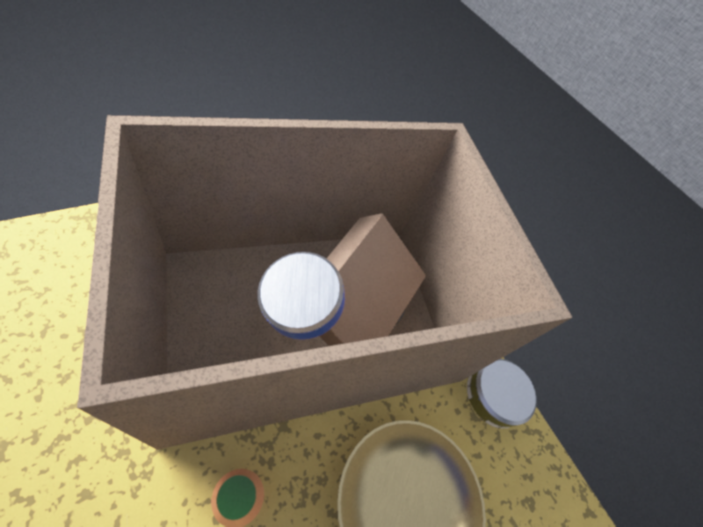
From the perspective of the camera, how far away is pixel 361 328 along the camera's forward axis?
0.438 m

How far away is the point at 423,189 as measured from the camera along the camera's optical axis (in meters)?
0.538

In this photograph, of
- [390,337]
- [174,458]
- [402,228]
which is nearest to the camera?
[390,337]

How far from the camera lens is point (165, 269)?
50.3cm

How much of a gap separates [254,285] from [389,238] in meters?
0.201

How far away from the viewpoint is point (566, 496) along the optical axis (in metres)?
0.469

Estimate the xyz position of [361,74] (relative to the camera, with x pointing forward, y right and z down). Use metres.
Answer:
(2.389, 0.064, -1.206)

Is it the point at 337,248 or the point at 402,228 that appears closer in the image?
the point at 337,248

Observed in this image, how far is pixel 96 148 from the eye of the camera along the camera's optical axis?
5.364 feet

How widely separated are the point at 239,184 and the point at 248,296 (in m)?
0.157

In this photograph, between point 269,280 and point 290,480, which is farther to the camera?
point 290,480

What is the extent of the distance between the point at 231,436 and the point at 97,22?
8.540 ft

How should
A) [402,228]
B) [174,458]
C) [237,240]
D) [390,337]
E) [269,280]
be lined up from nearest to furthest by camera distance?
[390,337] < [269,280] < [174,458] < [237,240] < [402,228]

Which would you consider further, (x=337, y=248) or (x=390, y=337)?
(x=337, y=248)

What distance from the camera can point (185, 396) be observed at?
0.835 ft

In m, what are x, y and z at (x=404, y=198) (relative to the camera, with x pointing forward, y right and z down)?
(0.546, 0.077, -0.094)

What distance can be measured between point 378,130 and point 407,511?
42.8cm

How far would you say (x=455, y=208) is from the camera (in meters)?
0.472

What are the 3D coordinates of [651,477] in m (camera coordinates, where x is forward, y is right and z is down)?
(1.398, 1.118, 0.797)

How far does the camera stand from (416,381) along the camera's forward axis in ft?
1.415

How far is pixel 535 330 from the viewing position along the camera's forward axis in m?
0.348

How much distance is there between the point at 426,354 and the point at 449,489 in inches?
8.65

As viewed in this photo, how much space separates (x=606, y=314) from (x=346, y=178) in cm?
180.6
